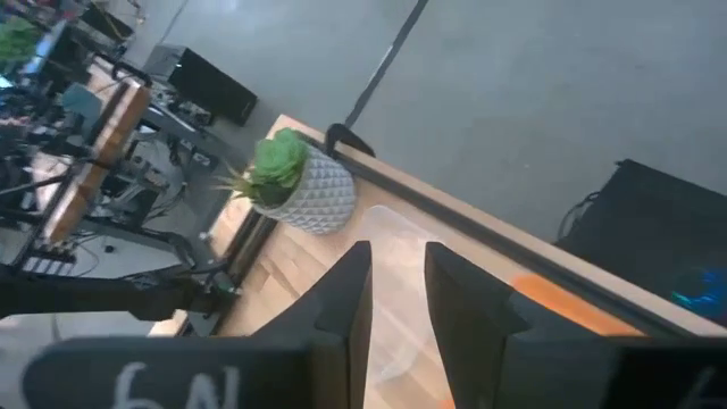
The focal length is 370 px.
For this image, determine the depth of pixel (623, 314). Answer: 0.347 metres
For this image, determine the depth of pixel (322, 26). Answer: 2.498 metres
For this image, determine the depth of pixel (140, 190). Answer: 2.573 metres
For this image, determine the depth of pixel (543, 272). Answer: 0.407 metres
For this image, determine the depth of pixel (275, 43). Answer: 2.824 metres
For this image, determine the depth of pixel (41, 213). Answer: 1.727 metres
